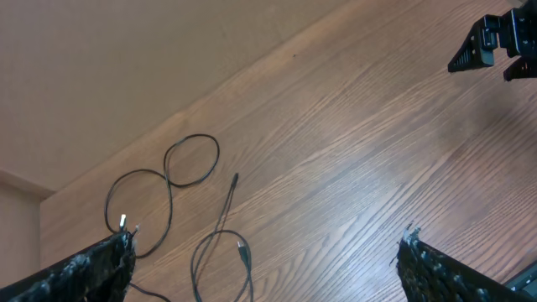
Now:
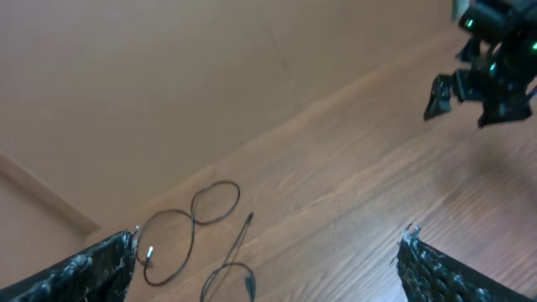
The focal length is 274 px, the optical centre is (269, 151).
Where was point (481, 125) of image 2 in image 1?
[509, 78]
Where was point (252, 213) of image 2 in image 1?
[237, 174]
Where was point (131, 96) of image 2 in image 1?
[58, 31]
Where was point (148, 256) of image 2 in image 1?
[122, 224]
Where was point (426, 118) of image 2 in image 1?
[451, 70]
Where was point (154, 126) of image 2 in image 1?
[100, 70]
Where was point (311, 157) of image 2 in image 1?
[299, 104]
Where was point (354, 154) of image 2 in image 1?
[349, 101]
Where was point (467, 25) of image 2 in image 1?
moved
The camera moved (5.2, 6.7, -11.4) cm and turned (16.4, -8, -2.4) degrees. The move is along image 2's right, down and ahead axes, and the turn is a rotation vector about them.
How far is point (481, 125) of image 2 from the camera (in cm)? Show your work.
In image 1: (509, 78)
Lens distortion: small
Without the rotation = (509, 78) rotated by (-16.4, 8, 2.4) degrees = (578, 166)
Parallax in x = 578 - 481 = 97 px
Pixels from centre = 578 - 269 = 309 px
Depth = (focal length * move right - pixels from centre * move ahead) / parallax = (274 * 5.2 - 309 * (-11.4)) / 97 = (1424.8 - (-3522.6)) / 97 = 4947.4 / 97 = 51.0 cm
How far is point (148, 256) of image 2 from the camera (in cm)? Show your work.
In image 1: (122, 224)
Lens distortion: small
Without the rotation = (122, 224) rotated by (-16.4, 8, 2.4) degrees = (149, 303)
Parallax in y = 303 - 256 = 47 px
Pixels from centre = 303 - 151 = 152 px
Depth = (focal length * move down - pixels from centre * move ahead) / parallax = (274 * 6.7 - 152 * (-11.4)) / 47 = (1835.8 - (-1732.8)) / 47 = 3568.6 / 47 = 75.9 cm
